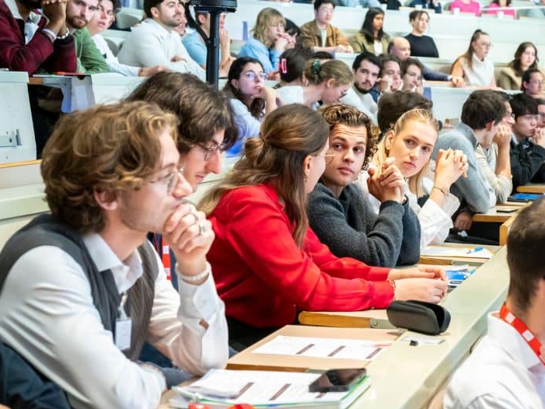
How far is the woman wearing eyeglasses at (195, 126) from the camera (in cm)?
237.7
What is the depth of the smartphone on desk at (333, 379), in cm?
173.5
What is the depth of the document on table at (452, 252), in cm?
364.5
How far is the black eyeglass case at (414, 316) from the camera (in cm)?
216.8
